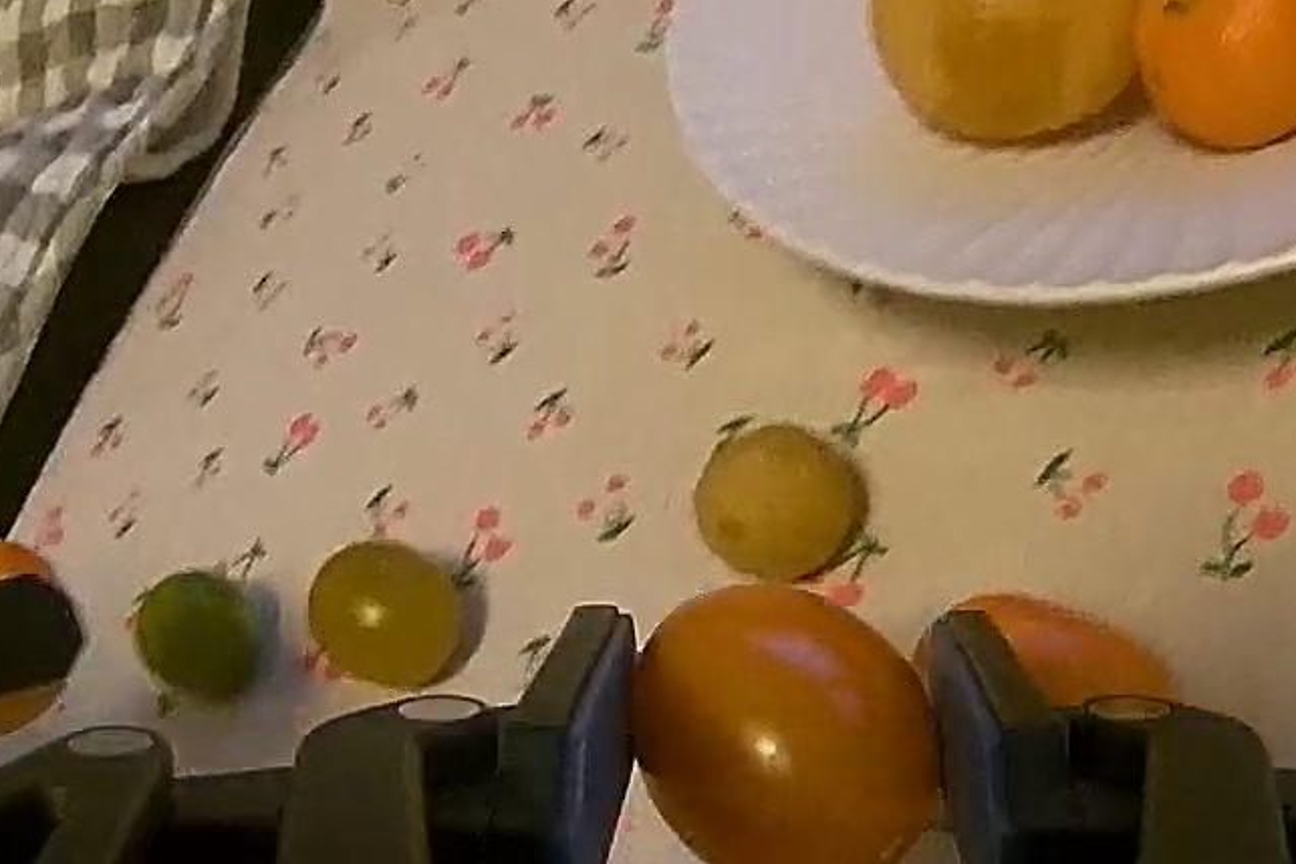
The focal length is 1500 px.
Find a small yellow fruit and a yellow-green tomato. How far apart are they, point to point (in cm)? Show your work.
Small yellow fruit: pixel (781, 498), depth ~ 24.9 cm
Yellow-green tomato: pixel (381, 613), depth ~ 27.0 cm
Difference in the image plane ~ 7.9 cm
Depth difference = 27.0 - 24.9 = 2.1 cm
Distance = sqrt(difference in the image plane**2 + depth difference**2) = sqrt(7.9**2 + 2.1**2) = 8.2 cm
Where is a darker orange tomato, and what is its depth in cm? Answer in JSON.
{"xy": [781, 734], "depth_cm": 12.7}
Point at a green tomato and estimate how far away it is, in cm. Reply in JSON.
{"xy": [192, 635], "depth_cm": 29.2}
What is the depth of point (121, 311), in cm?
43.0
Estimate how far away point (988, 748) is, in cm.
10.7
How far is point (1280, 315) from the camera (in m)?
0.251
